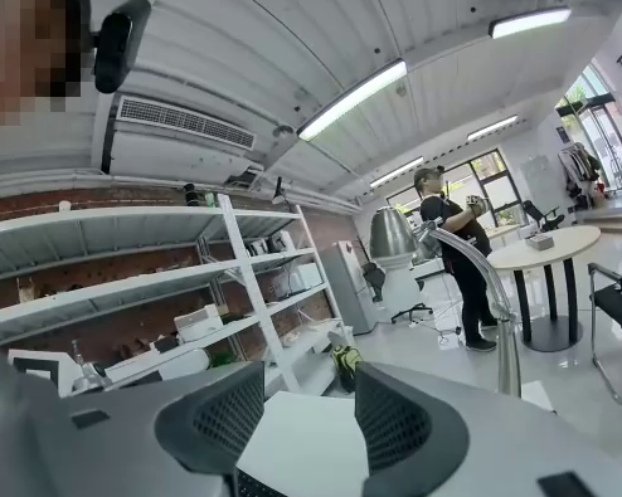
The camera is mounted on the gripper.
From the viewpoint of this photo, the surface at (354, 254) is 3.23 m away.
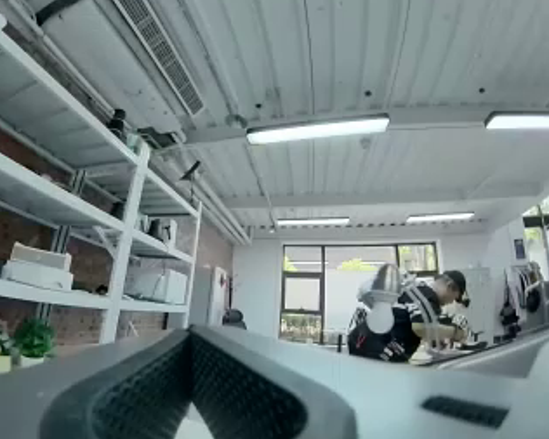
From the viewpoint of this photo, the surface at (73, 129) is 1.01 m away.
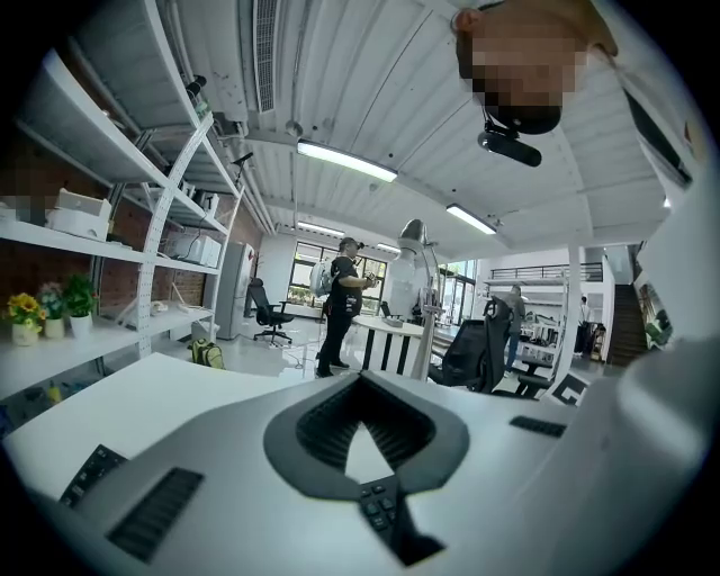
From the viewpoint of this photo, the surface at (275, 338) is 2.78 m away.
